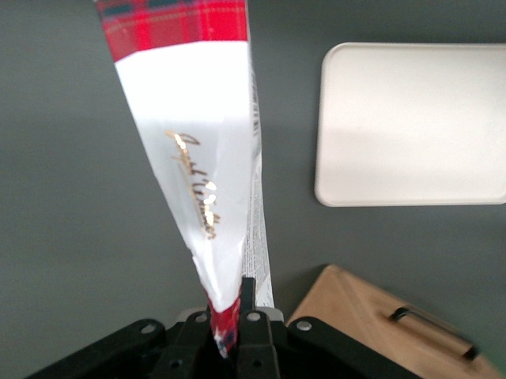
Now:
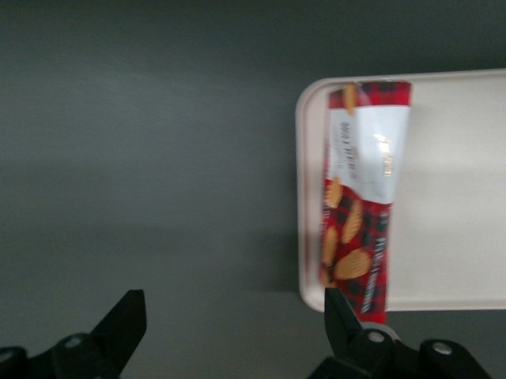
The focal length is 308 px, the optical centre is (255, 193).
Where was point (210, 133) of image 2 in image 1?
[262, 77]
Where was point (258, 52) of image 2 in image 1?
[299, 22]
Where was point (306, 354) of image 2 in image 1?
[313, 239]
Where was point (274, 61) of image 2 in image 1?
[309, 29]
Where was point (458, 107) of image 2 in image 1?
[422, 70]
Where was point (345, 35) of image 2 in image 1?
[357, 16]
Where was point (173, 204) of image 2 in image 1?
hidden
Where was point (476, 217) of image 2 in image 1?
[428, 144]
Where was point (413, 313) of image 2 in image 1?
[385, 209]
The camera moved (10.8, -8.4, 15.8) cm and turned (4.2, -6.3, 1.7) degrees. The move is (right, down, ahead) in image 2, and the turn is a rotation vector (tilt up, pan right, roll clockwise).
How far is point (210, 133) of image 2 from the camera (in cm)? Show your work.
Match in image 1: (262, 77)
Lens distortion: small
Without the rotation = (262, 77) rotated by (-4.2, 6.3, -1.7) degrees = (292, 101)
Shift in x = 292 - 210 = 82 px
Pixels from centre = 292 - 255 = 37 px
Depth = (focal length × move right - pixels from centre × move ahead) / shift = (308 × 10.8 - 37 × 15.8) / 82 = (3326.4 - 584.6) / 82 = 2741.8 / 82 = 33.4 cm
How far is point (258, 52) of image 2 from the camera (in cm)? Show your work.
Match in image 1: (299, 22)
Lens distortion: small
Without the rotation = (299, 22) rotated by (-4.2, 6.3, -1.7) degrees = (327, 46)
Shift in x = 327 - 258 = 69 px
Pixels from centre = 327 - 255 = 72 px
Depth = (focal length × move right - pixels from centre × move ahead) / shift = (308 × 10.8 - 72 × 15.8) / 69 = (3326.4 - 1137.6) / 69 = 2188.8 / 69 = 31.7 cm
